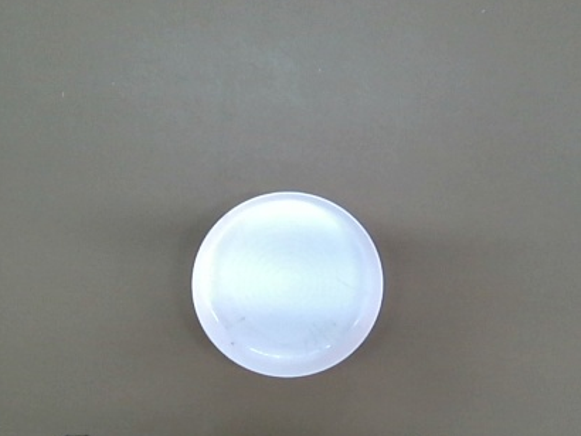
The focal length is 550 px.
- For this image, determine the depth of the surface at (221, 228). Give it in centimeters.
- Approx. 52.9 centimetres
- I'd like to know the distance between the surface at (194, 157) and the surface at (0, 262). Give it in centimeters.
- Approx. 22.2 centimetres
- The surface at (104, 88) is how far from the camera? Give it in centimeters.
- Approx. 52.4 centimetres
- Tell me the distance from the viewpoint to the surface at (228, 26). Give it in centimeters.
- Approx. 51.8 centimetres
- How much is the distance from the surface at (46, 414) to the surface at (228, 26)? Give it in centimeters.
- Approx. 43.5 centimetres
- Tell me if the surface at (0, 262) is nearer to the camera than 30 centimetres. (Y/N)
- N
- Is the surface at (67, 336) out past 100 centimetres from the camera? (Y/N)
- N
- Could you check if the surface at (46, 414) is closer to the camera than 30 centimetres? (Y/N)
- N
